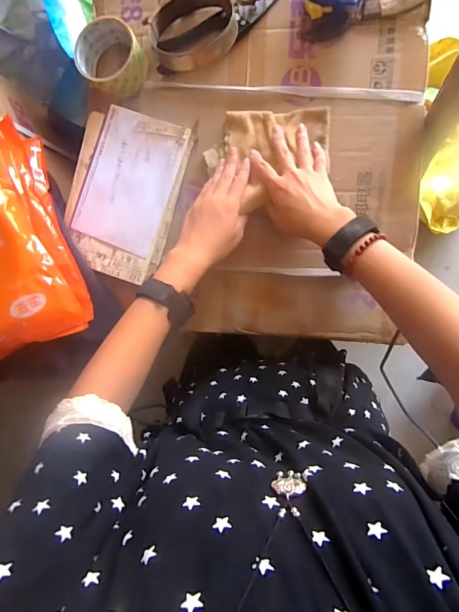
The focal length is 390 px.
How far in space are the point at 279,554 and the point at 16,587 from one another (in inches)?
5.68

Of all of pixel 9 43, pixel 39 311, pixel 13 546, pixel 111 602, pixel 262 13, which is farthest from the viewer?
pixel 9 43

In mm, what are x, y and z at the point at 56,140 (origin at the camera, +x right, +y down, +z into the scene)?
(-329, -314, 732)

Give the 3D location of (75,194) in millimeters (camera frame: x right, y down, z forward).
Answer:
(-215, -154, 537)

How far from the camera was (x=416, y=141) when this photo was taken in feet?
1.59

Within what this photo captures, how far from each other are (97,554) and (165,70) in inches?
21.46

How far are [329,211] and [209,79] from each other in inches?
10.47

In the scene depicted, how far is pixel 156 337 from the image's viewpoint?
0.41 metres

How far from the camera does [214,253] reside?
1.474ft

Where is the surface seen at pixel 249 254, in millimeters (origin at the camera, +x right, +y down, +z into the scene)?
(29, -75, 562)

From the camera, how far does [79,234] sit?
1.763ft

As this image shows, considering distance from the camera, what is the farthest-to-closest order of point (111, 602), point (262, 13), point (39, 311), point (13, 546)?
point (262, 13)
point (39, 311)
point (13, 546)
point (111, 602)

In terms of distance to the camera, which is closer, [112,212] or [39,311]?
[39,311]

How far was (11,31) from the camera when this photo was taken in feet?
2.50

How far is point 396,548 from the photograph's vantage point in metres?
0.20

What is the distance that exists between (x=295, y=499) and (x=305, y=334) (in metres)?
0.29

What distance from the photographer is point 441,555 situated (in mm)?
200

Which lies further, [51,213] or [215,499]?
[51,213]

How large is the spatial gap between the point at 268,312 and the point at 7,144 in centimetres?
40.0

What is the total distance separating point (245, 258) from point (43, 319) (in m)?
0.28

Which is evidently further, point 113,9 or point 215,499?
point 113,9

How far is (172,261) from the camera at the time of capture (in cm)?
44.4

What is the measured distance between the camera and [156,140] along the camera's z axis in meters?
0.51
